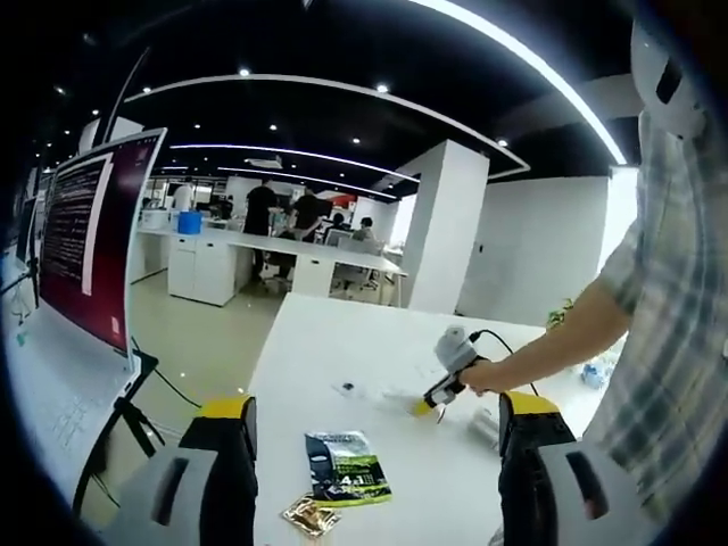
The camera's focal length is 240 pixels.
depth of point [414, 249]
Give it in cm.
Approx. 305.2 cm
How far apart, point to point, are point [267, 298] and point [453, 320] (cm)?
Approx. 240.8 cm
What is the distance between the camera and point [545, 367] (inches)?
Approx. 11.2 in
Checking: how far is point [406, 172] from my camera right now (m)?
Approx. 4.309 m
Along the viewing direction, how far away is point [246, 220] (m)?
Approx. 2.982 m
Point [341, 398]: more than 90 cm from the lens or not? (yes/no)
No
